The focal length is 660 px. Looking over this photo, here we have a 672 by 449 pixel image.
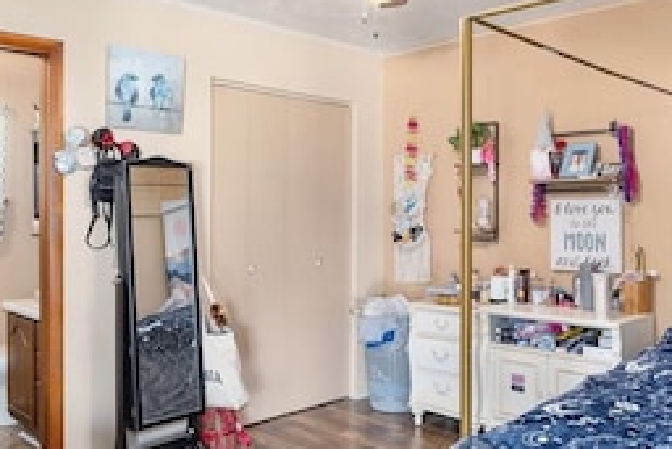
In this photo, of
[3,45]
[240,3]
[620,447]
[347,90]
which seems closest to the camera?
[620,447]

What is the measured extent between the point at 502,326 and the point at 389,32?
6.17ft

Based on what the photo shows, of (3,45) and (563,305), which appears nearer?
(3,45)

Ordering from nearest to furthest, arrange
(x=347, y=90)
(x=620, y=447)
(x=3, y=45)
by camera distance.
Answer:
(x=620, y=447)
(x=3, y=45)
(x=347, y=90)

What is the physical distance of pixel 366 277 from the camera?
4572 mm

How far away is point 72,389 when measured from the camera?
3.14m

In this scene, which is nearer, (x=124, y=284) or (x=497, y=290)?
(x=124, y=284)

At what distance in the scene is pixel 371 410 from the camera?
424cm

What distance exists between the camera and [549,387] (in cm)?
331

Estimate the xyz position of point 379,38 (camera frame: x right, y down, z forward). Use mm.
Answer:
(280, -1186, 4197)

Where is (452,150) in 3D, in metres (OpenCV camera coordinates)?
(0.75, -0.47, 4.23)

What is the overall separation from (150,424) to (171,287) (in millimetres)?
653

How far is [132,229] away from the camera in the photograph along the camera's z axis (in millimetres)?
3184

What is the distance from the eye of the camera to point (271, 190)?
4014mm

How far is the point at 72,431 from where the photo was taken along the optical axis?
3.14m

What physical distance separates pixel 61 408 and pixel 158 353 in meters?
0.49

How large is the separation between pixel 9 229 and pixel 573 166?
3572 millimetres

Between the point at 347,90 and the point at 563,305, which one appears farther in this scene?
the point at 347,90

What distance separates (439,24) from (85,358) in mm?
2646

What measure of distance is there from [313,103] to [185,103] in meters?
0.98

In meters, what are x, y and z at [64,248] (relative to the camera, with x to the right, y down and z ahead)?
(-1.26, 0.11, 3.11)

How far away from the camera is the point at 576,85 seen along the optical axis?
12.0 ft

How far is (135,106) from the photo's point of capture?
131 inches
